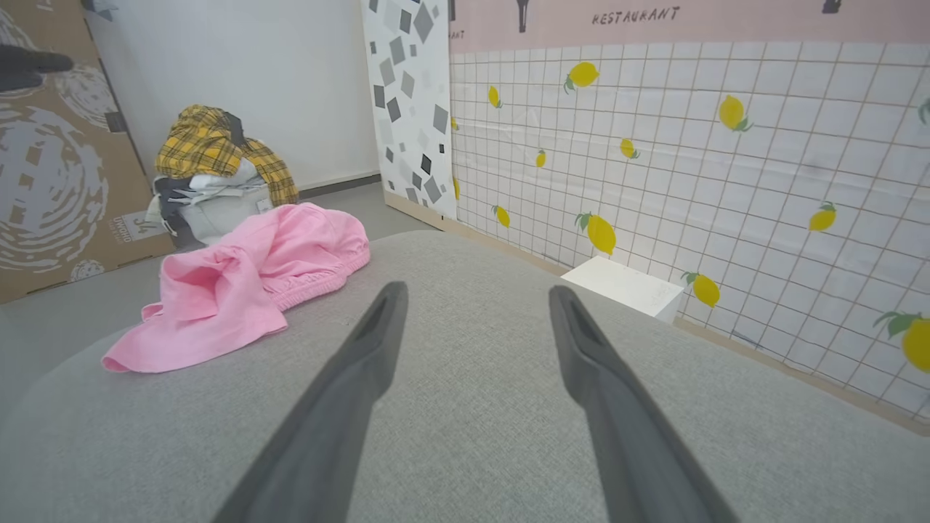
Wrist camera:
Question: open gripper how much for the garment?
Answer: Measured across, the garment comes to 3.8 inches.

Question: Which is the more faraway one, the garment or the lemon-patterned tiled wall panel?
Answer: Between the garment and the lemon-patterned tiled wall panel, the object deeper in the scene is the lemon-patterned tiled wall panel.

Question: I'd like the distance from the camera to the white block.
Answer: The range from the camera to the white block is 30.7 inches.

